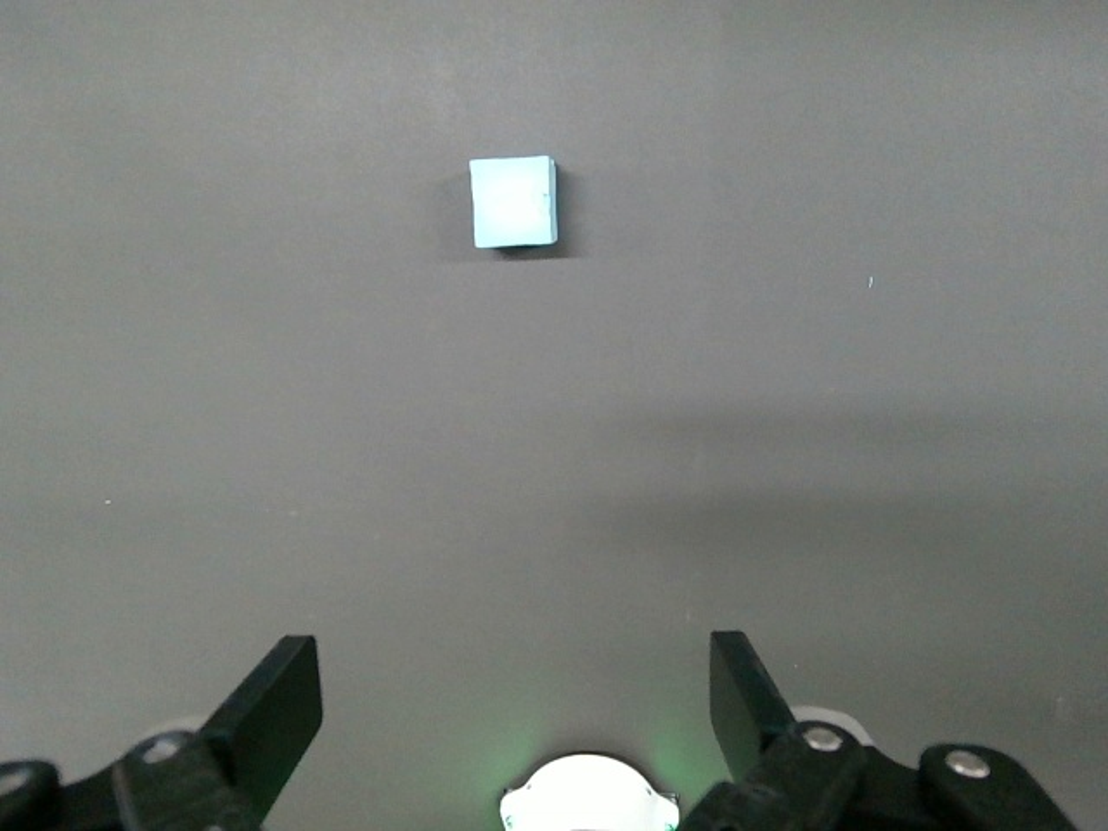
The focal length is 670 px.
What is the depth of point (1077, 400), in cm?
55.6
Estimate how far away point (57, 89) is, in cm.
54.3
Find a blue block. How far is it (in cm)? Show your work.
Position in the image: (513, 189)
Opposite edges: (512, 157), (515, 244)
Apparent span = √((515 − 512)² + (244 − 157)²) = 87 px
True span ≈ 5.9 cm
Distance from the camera = focal length × true span ÷ apparent span = 670 × 5.9 ÷ 87 = 45.4 cm
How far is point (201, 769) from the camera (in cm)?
10.2
